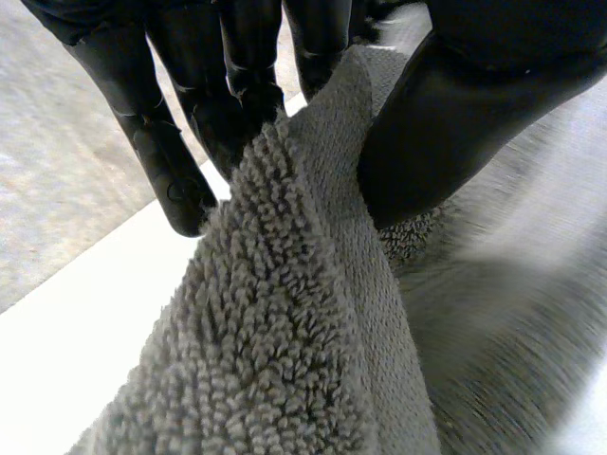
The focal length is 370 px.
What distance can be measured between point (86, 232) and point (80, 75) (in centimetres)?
25.2

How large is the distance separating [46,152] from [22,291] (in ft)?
0.727

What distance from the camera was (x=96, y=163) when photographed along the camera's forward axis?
0.612 metres

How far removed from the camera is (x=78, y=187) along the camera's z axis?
1.973ft

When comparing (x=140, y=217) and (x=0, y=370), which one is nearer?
(x=0, y=370)

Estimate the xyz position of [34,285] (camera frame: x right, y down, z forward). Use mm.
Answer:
(-429, 88, 586)

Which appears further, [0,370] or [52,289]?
[52,289]

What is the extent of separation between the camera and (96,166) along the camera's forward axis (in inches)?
24.09

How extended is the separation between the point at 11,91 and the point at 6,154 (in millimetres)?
91

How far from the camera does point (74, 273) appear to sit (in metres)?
0.533

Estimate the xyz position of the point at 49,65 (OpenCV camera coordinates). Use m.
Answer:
(-0.386, -0.250, 0.559)

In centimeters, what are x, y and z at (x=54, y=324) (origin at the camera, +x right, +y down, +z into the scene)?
(-28.0, 10.6, 41.4)

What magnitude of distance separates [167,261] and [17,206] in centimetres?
33.8

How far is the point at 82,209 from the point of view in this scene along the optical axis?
0.610m

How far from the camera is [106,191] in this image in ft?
2.054

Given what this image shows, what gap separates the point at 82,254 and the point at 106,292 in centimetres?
23.2

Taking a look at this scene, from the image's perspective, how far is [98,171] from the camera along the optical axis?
61.5cm

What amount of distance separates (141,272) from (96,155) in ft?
1.031

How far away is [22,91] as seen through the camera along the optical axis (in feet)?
1.789

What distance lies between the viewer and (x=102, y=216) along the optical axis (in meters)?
0.628
